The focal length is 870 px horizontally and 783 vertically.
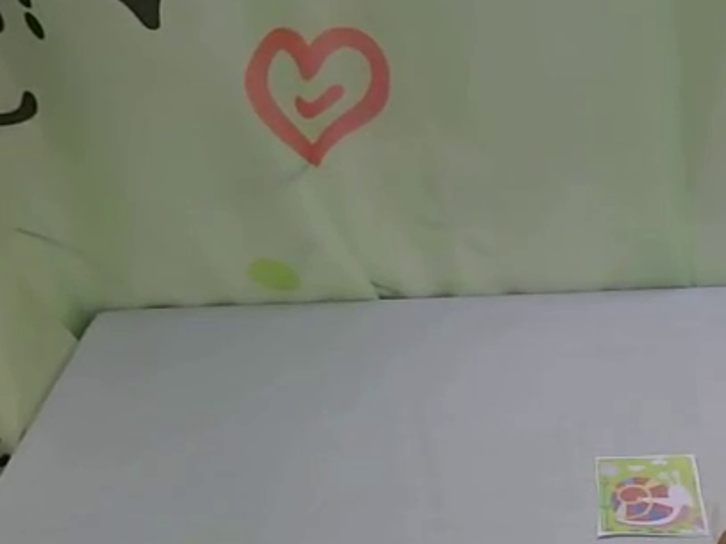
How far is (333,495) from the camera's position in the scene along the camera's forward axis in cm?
60.1

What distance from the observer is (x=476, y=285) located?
0.750m

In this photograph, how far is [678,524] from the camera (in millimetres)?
531

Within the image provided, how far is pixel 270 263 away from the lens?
2.466 ft

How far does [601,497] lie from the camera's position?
56.2 centimetres

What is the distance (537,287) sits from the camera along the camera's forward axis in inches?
28.97

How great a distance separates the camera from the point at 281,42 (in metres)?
0.614

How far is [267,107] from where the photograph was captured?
2.072ft

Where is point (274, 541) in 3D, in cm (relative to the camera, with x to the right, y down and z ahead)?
(-5.4, 19.3, 57.9)

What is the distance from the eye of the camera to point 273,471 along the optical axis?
0.622 meters
